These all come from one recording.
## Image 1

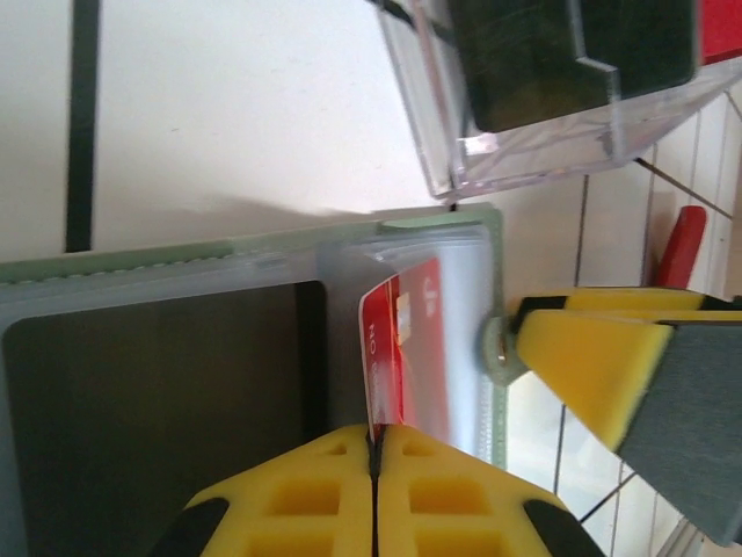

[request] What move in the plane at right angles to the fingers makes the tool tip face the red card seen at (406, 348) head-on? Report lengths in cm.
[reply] 0.8 right; 0.5 up
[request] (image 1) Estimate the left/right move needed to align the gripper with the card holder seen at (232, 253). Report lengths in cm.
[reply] 2.9 left
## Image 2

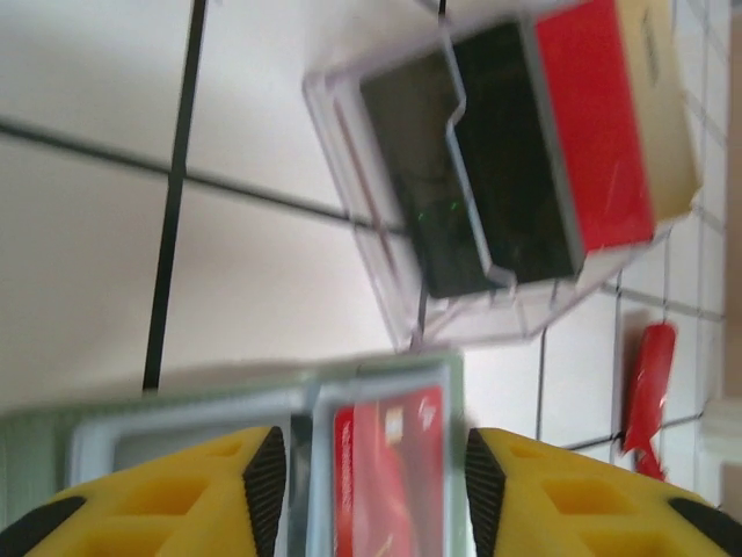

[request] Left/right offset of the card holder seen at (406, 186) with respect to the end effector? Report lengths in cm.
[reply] 1.2 right
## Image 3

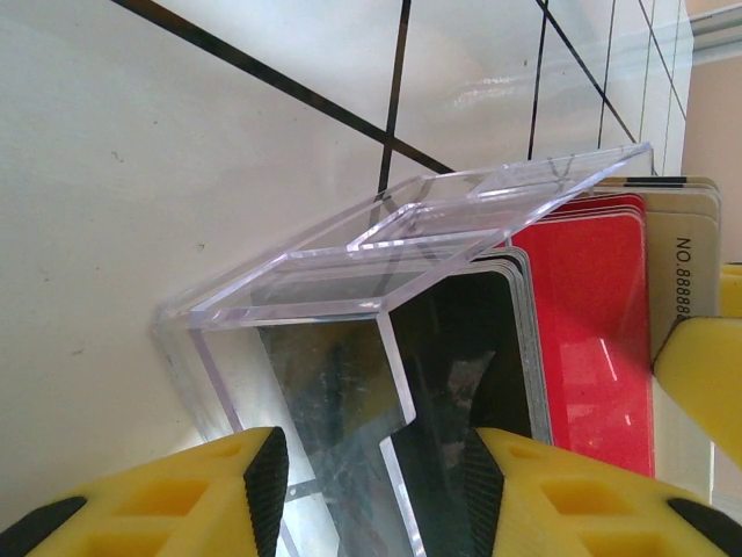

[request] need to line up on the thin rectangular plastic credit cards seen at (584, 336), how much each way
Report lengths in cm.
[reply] 4.9 right; 1.3 up
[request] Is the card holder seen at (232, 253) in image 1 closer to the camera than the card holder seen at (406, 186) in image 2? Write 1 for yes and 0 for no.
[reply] 1
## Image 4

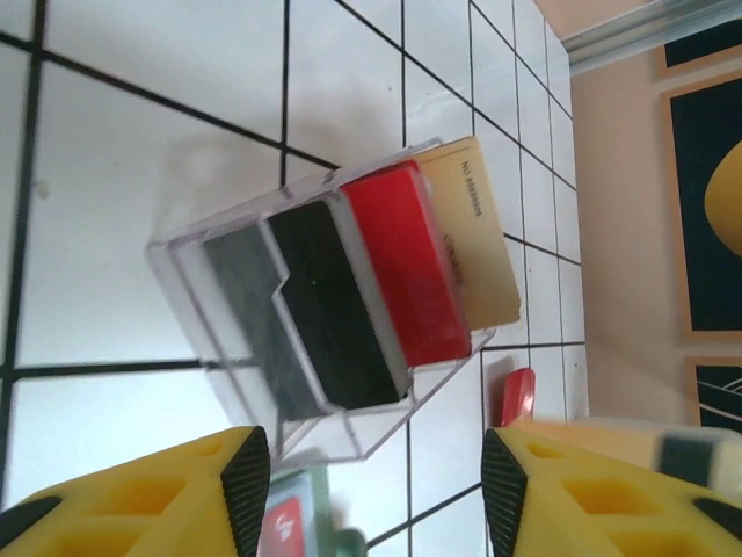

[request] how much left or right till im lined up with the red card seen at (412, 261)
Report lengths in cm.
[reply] 1.6 right
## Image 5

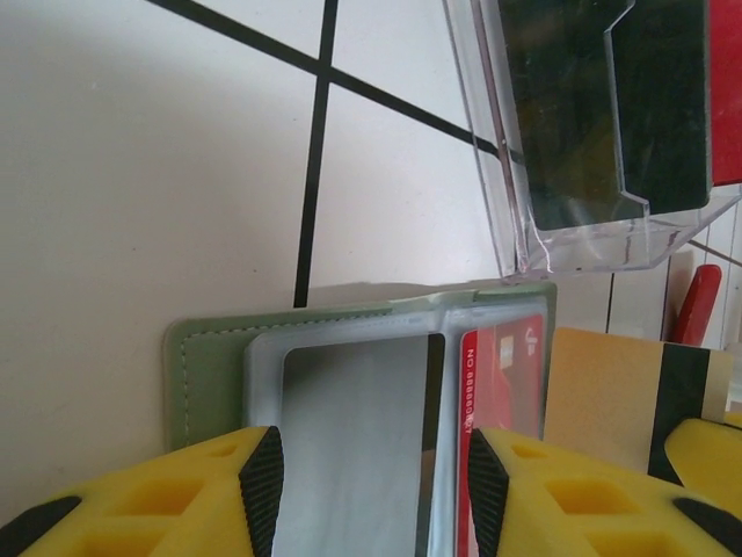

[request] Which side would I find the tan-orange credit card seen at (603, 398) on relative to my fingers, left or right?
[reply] right
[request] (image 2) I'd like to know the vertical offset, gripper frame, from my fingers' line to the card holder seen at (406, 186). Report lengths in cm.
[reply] 2.9 up
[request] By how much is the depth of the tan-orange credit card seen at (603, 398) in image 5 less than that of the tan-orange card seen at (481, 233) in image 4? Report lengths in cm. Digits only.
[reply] 4.4
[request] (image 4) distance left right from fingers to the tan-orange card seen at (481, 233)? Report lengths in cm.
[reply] 4.9 right
